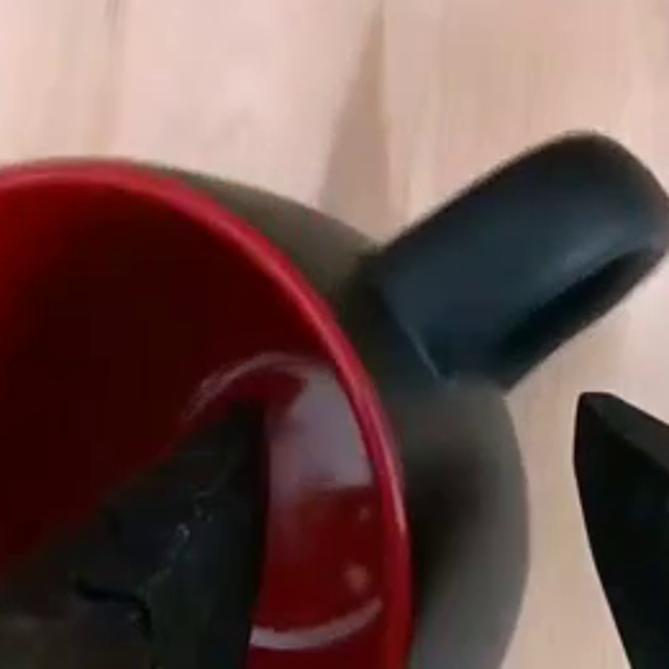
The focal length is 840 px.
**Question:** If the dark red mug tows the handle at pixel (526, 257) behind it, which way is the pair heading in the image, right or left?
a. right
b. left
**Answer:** b

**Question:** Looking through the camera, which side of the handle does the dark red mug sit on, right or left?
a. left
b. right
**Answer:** a

